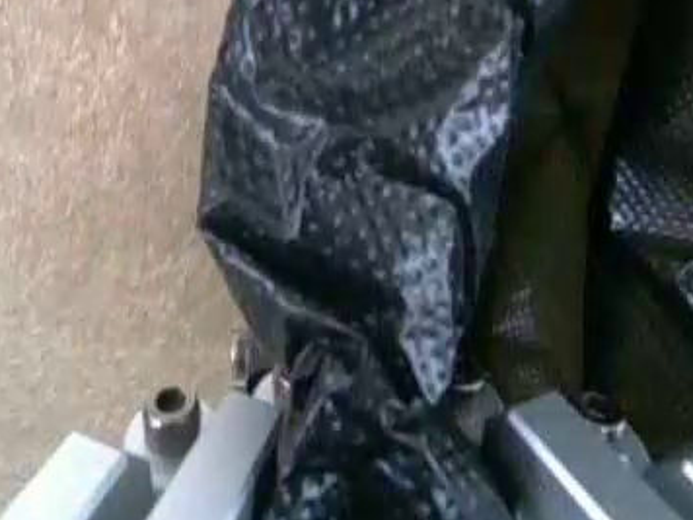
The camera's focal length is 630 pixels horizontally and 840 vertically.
> What's the camera depth reading for the spot at (170, 55)?
About 14.9 inches.
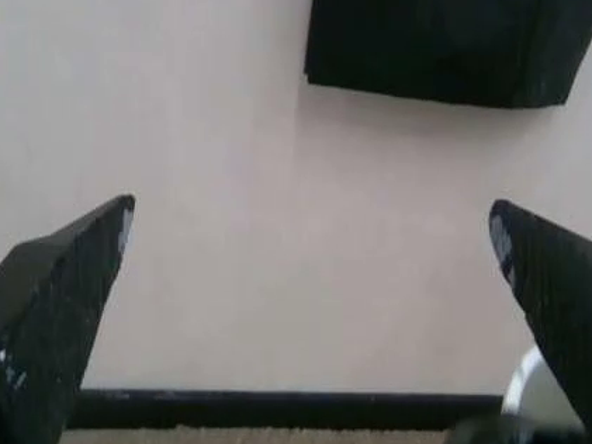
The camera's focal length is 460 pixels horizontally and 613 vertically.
> What's the camera depth reading for the spot at (526, 172)?
About 22.7 inches.
